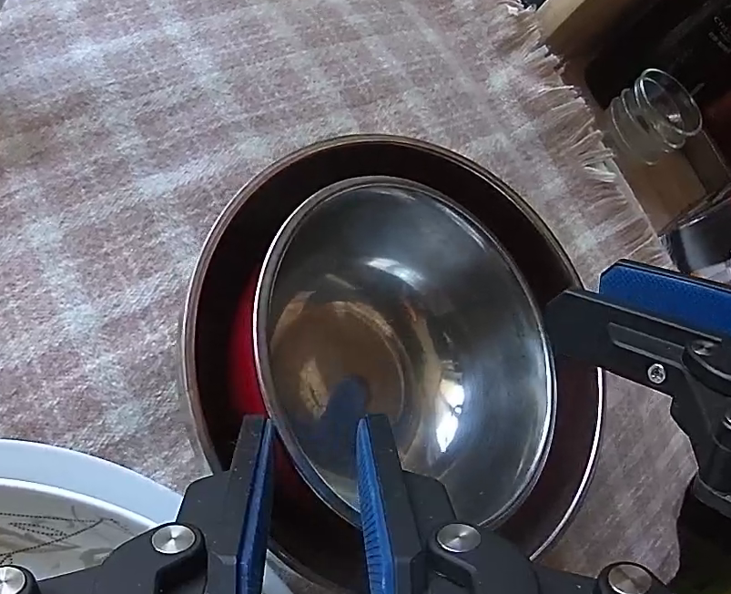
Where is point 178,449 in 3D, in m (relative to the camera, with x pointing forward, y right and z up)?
(0.185, -0.065, -0.054)

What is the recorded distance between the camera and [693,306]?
0.481ft

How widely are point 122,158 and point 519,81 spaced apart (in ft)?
0.800

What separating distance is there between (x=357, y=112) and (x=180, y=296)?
0.132 metres

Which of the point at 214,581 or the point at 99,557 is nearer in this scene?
the point at 214,581

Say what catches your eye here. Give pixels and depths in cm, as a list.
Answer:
- larger dark red-lined bowl [579,428]: 17.5 cm
- steel bowl [409,339]: 18.3 cm

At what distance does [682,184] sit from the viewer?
0.429m

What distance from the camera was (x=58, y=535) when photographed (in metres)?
0.124

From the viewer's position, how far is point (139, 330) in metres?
0.191

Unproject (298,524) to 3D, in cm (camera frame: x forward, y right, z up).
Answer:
(13.3, -1.6, -5.7)

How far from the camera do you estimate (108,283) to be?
7.52 inches

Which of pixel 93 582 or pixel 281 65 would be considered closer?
pixel 93 582

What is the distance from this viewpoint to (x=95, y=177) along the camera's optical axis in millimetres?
201

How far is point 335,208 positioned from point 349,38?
17.1 centimetres

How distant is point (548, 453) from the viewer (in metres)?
0.171

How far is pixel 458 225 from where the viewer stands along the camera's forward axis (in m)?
0.178

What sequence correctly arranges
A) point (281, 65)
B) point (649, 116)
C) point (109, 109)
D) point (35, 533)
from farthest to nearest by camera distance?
point (649, 116), point (281, 65), point (109, 109), point (35, 533)

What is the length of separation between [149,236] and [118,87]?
0.244ft
